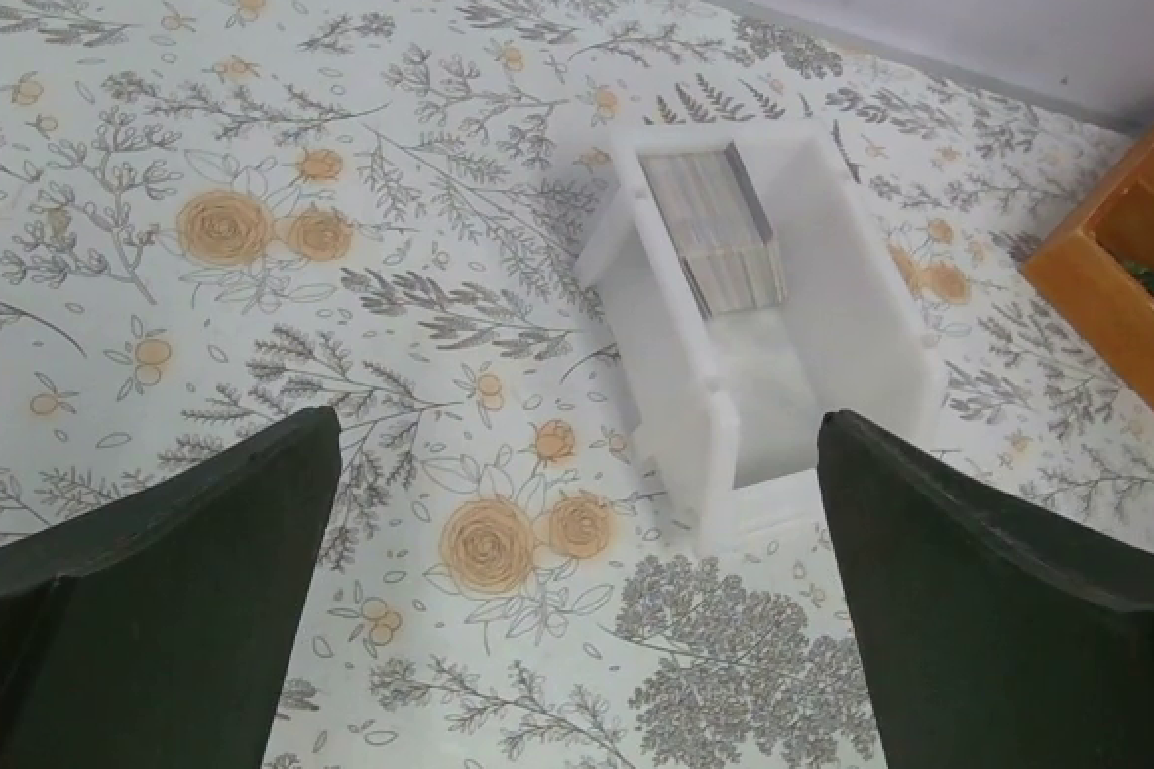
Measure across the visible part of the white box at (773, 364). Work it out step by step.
Physical span ≈ 17.6 cm
Opposite edges: (694, 126), (820, 504)
Span in pixels = √((820 − 694)² + (504 − 126)²) = 398 px
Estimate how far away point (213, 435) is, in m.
0.336
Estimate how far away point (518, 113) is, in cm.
46.1
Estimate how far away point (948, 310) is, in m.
0.499
